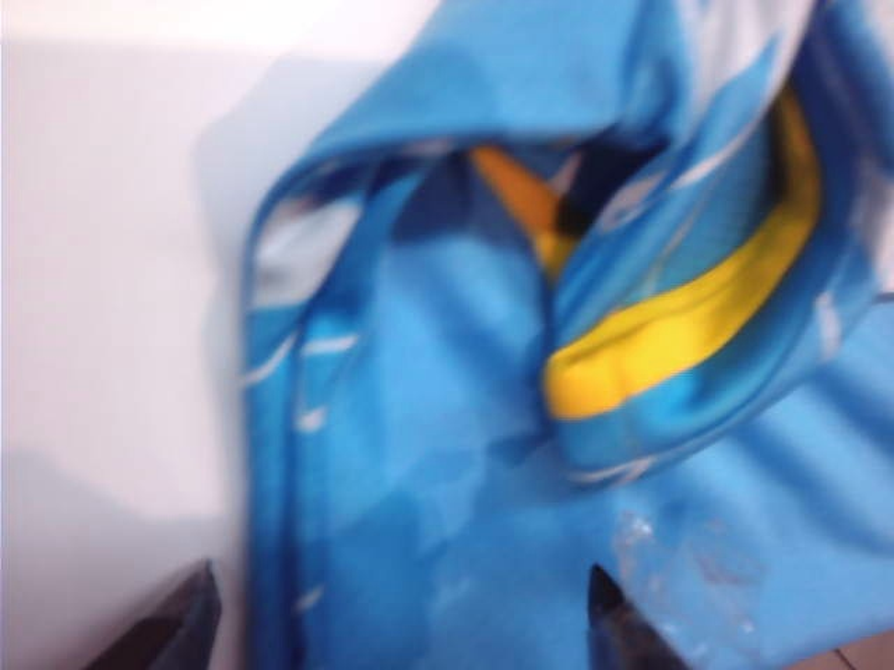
How far must I push the gripper forward so the fingertips line up with the streaked fabric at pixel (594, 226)? Reply in plain English.
=> Close to 4.4 centimetres.
For alignment with the streaked fabric, is a left correction of the hand required? Yes or no?
=> No
What vertical correction in the tool frame aligns the tool tip with the streaked fabric? Reply in plain English.
=> Roughly 4.2 centimetres up.
